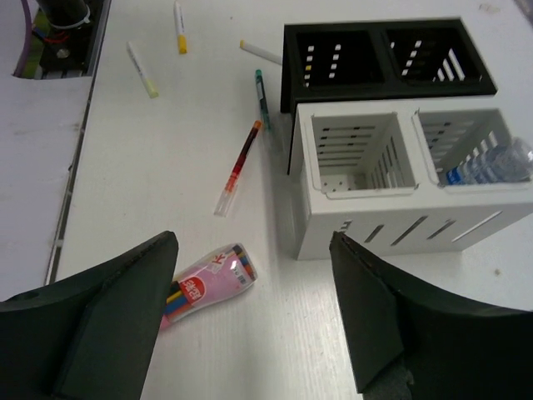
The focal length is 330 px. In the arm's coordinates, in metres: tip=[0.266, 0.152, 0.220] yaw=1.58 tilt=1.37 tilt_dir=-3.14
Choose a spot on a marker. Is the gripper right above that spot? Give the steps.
Marker: pixel (148, 83)
Spot straight below the gripper: (256, 314)
Offset right in the image ≈ -0.163 m
Offset up in the image ≈ 0.317 m
Image right, in the arm's axes = (cos(yaw), sin(yaw)) = (cos(1.58), sin(1.58)) = (-0.009, 1.000)
Image up, in the arm's axes = (-sin(yaw), cos(yaw)) = (-1.000, -0.009)
Move = offset right · image right + offset up · image up = -0.163 · (-0.009, 1.000) + 0.317 · (-1.000, -0.009) = (-0.316, -0.166) m
New position = tip + move = (0.266, 0.152) + (-0.316, -0.166) = (-0.050, -0.014) m
Distance to move = √((-0.316)² + (-0.166)²) = 0.357 m
Lined up (within 0.02 m)? 0.357 ≥ 0.02, so no
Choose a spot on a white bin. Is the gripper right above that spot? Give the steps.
White bin: pixel (371, 162)
Spot straight below the gripper: (256, 314)
Offset right in the image ≈ 0.120 m
Offset up in the image ≈ 0.149 m
Image right, in the arm's axes = (cos(yaw), sin(yaw)) = (cos(1.58), sin(1.58)) = (-0.009, 1.000)
Image up, in the arm's axes = (-sin(yaw), cos(yaw)) = (-1.000, -0.009)
Move = offset right · image right + offset up · image up = 0.120 · (-0.009, 1.000) + 0.149 · (-1.000, -0.009) = (-0.150, 0.119) m
New position = tip + move = (0.266, 0.152) + (-0.150, 0.119) = (0.116, 0.271) m
Distance to move = √((-0.150)² + 0.119²) = 0.191 m
Lined up (within 0.02 m)? 0.191 ≥ 0.02, so no
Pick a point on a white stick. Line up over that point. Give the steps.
White stick: pixel (248, 47)
Spot straight below the gripper: (256, 314)
Offset right in the image ≈ -0.021 m
Offset up in the image ≈ 0.397 m
Image right, in the arm's axes = (cos(yaw), sin(yaw)) = (cos(1.58), sin(1.58)) = (-0.009, 1.000)
Image up, in the arm's axes = (-sin(yaw), cos(yaw)) = (-1.000, -0.009)
Move = offset right · image right + offset up · image up = -0.021 · (-0.009, 1.000) + 0.397 · (-1.000, -0.009) = (-0.397, -0.025) m
New position = tip + move = (0.266, 0.152) + (-0.397, -0.025) = (-0.131, 0.127) m
Distance to move = √((-0.397)² + (-0.025)²) = 0.398 m
Already lined up (within 0.02 m)? 0.398 ≥ 0.02, so no
